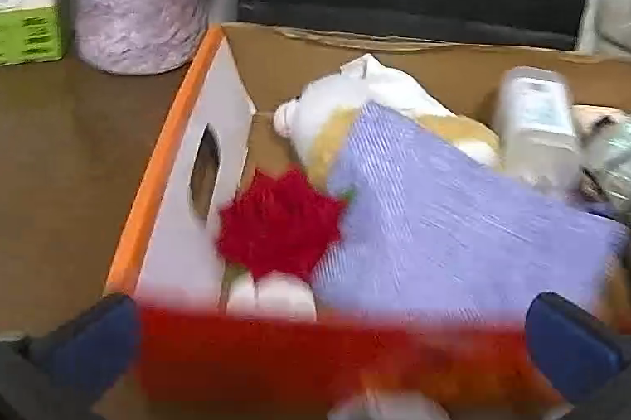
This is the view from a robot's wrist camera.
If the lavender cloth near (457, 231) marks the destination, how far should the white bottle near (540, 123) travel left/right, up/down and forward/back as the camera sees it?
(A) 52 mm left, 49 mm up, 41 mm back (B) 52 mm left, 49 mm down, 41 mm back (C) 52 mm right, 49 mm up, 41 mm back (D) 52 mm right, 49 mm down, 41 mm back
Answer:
(B) 52 mm left, 49 mm down, 41 mm back
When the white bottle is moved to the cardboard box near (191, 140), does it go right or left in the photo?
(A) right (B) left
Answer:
(B) left
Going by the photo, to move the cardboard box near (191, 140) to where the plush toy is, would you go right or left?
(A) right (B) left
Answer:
(A) right
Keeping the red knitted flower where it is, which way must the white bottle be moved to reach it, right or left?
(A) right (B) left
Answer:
(B) left
